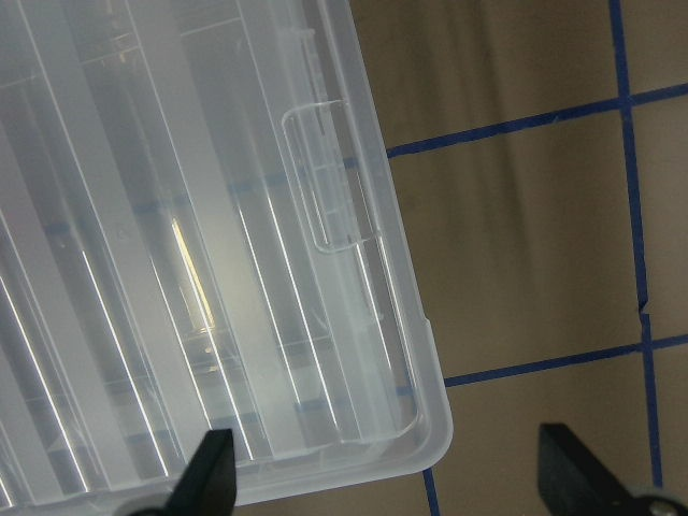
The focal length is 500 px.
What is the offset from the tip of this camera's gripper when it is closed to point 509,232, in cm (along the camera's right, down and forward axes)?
(14.3, -8.2, 31.5)

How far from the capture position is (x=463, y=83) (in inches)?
17.63

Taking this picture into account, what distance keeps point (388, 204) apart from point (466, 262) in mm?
217

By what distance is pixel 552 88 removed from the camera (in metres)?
0.446

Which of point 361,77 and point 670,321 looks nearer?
point 361,77

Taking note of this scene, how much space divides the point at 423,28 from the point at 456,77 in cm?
5.2

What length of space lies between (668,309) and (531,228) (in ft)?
0.524

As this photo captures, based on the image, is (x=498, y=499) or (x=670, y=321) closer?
(x=670, y=321)

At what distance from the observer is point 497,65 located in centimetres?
44.3

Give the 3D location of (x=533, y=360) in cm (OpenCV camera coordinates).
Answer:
(18.9, 10.3, 50.3)

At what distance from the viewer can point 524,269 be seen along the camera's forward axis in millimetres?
483

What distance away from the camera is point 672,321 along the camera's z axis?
1.606 feet

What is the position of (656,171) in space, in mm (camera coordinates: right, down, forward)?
(285, -80, 458)

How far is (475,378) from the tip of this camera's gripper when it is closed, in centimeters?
37.6

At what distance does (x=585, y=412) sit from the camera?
0.514 metres

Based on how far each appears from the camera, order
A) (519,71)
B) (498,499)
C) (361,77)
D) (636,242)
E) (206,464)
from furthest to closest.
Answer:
(498,499), (636,242), (519,71), (361,77), (206,464)

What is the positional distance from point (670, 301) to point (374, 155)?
369 mm

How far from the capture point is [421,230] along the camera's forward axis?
1.567ft

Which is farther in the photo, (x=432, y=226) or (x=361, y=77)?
(x=432, y=226)

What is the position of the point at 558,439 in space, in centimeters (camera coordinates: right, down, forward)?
(5.7, 4.8, 13.3)

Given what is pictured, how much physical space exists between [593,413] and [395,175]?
0.320 m

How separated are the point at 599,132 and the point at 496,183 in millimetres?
101

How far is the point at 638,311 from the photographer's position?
48.8cm

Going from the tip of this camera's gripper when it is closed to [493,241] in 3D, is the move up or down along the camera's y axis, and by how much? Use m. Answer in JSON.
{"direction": "up", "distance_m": 0.074}

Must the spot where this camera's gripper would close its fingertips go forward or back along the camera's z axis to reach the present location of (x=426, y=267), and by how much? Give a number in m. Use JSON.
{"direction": "forward", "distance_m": 0.325}

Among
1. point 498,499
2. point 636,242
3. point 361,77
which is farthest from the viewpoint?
point 498,499

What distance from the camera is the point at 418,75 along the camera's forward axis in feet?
1.468
